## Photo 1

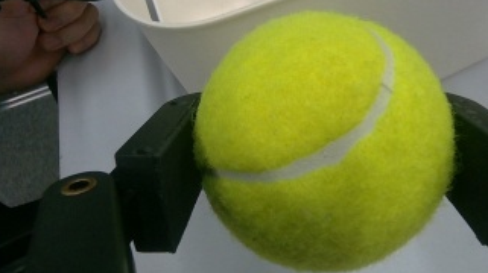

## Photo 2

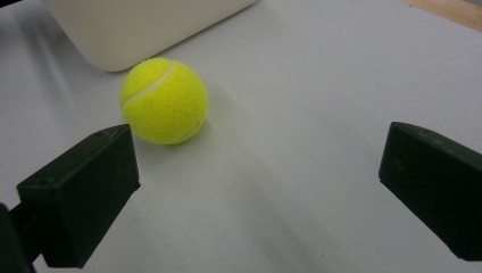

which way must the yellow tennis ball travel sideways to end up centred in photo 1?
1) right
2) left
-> 2) left
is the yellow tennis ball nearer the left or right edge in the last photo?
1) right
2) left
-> 2) left
